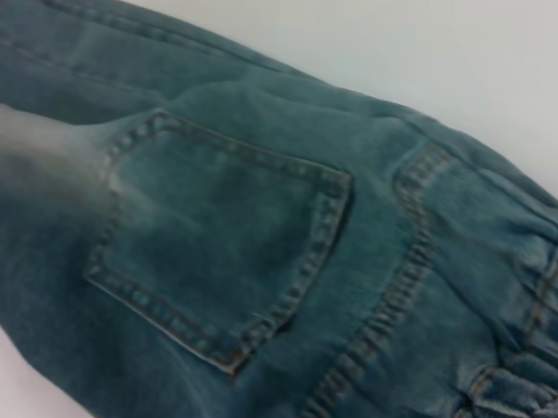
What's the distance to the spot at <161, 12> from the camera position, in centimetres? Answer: 35.4 centimetres
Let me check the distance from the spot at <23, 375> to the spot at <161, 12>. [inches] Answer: 9.2 inches
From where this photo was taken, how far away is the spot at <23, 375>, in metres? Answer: 0.275 metres
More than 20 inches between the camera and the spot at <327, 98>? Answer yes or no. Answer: no
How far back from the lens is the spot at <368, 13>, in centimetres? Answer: 31.6 centimetres
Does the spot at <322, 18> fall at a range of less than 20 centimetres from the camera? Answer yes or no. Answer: no
